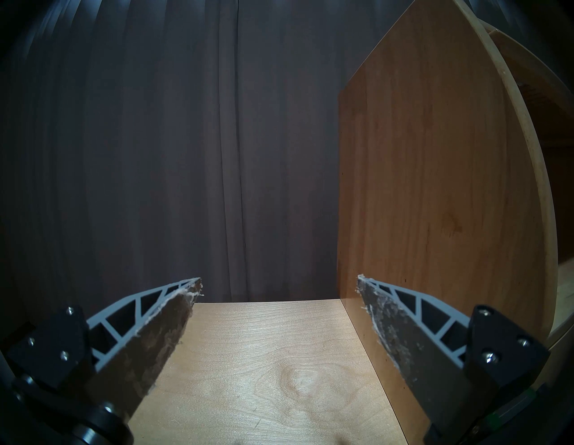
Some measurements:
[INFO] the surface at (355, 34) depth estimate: 83 cm
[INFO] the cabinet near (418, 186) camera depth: 17 cm
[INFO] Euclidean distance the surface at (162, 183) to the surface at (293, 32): 85 cm
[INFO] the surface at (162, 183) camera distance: 89 cm
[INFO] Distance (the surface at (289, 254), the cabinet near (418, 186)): 82 cm
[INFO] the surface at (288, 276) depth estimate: 98 cm
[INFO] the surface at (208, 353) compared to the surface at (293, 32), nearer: the surface at (208, 353)
